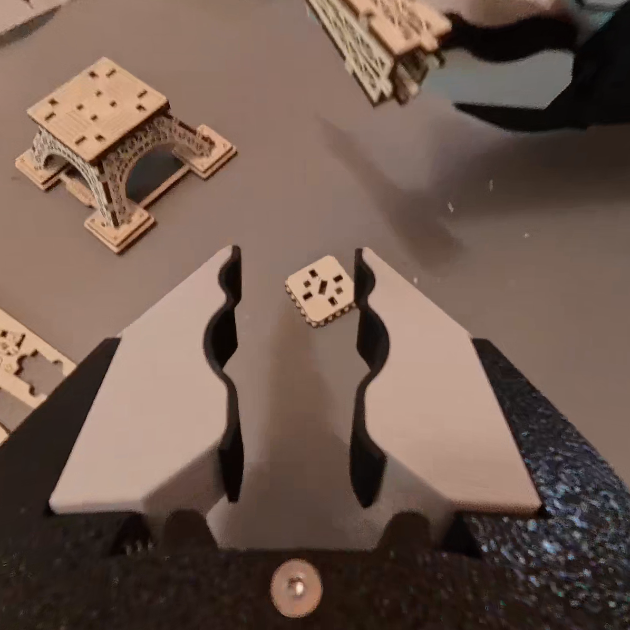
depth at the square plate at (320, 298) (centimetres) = 19.0
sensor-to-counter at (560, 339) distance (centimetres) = 19.2
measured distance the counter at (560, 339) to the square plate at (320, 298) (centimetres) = 10.7
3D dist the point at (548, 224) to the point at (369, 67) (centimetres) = 14.4
